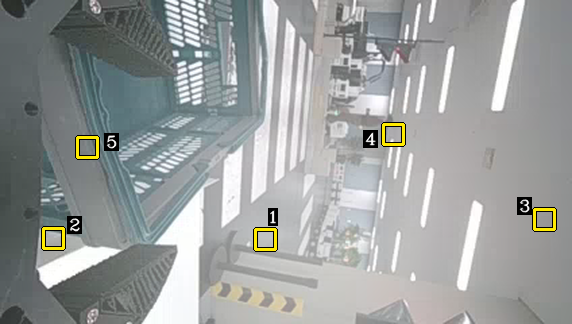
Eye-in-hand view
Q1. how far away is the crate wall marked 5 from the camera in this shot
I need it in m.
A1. 0.17m

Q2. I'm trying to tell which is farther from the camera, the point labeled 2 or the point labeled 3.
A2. the point labeled 3

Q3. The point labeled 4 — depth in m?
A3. 11.96m

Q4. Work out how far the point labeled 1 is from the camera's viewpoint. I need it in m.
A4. 4.08m

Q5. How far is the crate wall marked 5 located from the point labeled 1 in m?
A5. 4.07m

